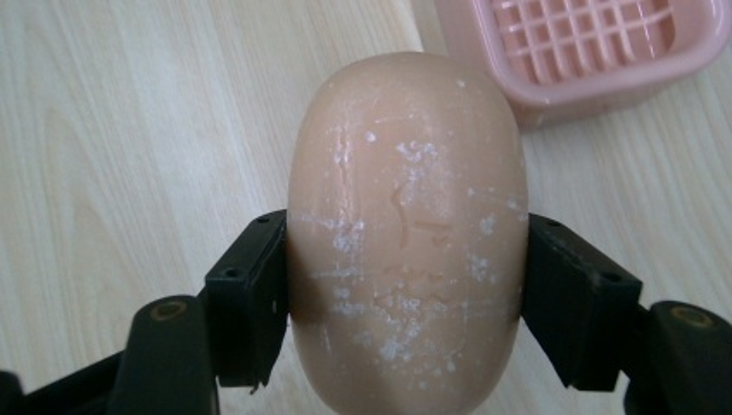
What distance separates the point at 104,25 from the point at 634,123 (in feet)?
0.764

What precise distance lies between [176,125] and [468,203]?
0.461ft

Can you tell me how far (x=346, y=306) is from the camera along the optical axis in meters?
0.072

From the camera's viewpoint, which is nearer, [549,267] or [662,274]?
[549,267]

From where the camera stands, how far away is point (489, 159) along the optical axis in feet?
0.234

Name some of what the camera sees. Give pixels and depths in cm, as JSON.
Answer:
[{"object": "beige oval soap bar", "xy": [406, 227], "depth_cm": 6.9}]

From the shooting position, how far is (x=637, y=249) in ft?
0.505

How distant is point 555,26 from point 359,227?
10.0 cm

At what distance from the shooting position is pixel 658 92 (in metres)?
0.146

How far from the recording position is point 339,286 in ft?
0.235

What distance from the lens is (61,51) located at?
164mm

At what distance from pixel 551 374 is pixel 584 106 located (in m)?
0.106

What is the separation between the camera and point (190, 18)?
0.164 metres

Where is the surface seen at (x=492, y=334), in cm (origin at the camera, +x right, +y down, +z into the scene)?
(2.5, 2.5, 7.4)

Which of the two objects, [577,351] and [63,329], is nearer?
[577,351]

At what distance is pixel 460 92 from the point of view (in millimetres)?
73

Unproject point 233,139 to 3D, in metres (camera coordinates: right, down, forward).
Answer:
(-0.056, -0.029, 0.161)

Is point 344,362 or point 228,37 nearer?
point 344,362
